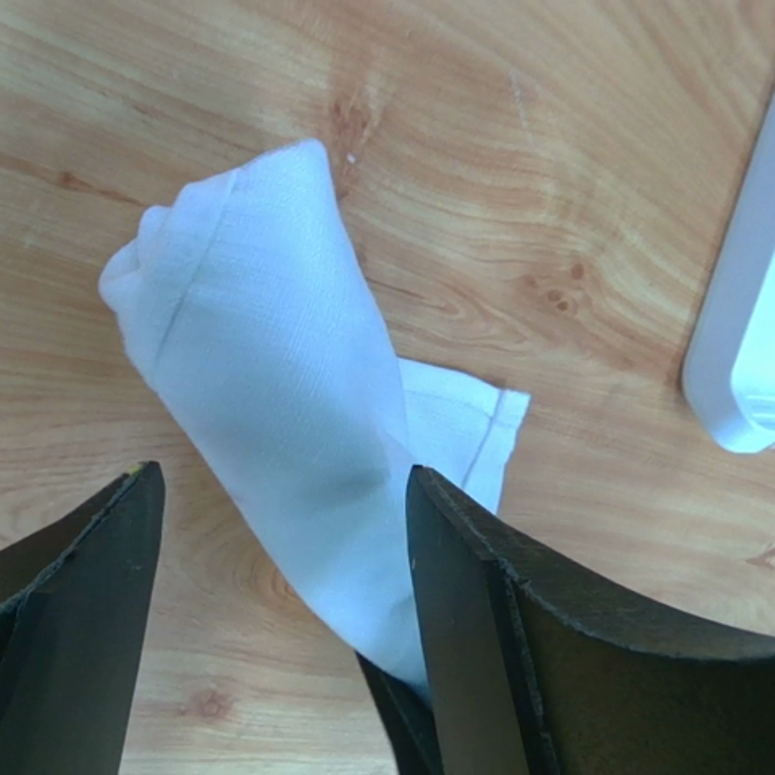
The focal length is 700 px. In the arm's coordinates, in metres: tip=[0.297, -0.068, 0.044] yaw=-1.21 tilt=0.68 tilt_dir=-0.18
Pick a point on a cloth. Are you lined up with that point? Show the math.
Cloth: pixel (314, 415)
Where the gripper would land, going straight down: (271, 467)
Gap right in the image ≈ 0.008 m
Gap up in the image ≈ 0.012 m
Image right, in the arm's axes = (cos(yaw), sin(yaw)) = (cos(-1.21), sin(-1.21)) = (0.353, -0.936)
Image up, in the arm's axes = (-sin(yaw), cos(yaw)) = (0.936, 0.353)
Move = gap right · image right + gap up · image up = 0.008 · (0.353, -0.936) + 0.012 · (0.936, 0.353) = (0.014, -0.003) m
Goal = tip + move = (0.297, -0.068) + (0.014, -0.003) = (0.311, -0.071) m
Length of the move = √(0.014² + (-0.003)²) = 0.014 m
Lined up (within 0.02 m)? 0.014 < 0.02, so yes
